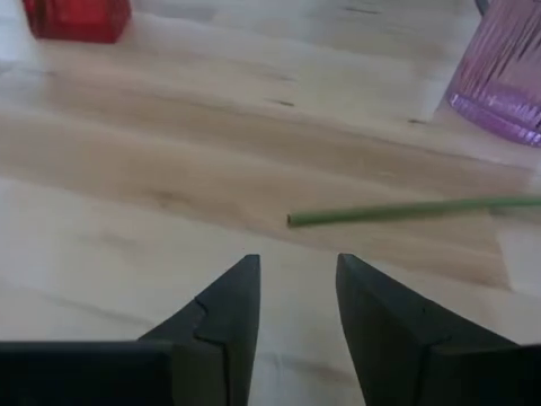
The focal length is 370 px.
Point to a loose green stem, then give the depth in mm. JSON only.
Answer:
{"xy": [443, 211], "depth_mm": 164}

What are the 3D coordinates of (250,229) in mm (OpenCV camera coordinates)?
(-8, 11, 147)

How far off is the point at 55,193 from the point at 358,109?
0.161 m

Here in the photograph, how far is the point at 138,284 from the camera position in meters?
0.127

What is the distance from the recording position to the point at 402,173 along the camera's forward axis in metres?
0.179

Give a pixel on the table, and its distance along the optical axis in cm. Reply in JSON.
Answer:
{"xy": [72, 238], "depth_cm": 13.7}

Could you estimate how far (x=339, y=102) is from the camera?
216 millimetres

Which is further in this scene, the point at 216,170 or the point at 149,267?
the point at 216,170

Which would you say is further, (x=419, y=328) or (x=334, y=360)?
(x=334, y=360)

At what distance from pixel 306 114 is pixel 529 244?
0.122 metres

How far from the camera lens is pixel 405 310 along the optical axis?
0.231 ft

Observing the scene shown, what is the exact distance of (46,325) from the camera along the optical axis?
0.114 meters

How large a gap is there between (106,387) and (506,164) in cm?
21.2

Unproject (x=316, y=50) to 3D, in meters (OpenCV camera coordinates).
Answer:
(0.032, -0.107, 0.258)

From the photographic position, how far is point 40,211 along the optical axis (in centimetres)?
14.3

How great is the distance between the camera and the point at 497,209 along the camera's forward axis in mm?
168

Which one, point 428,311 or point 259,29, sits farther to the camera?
point 259,29

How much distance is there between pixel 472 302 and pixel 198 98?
6.48 inches

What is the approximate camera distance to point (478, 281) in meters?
0.141
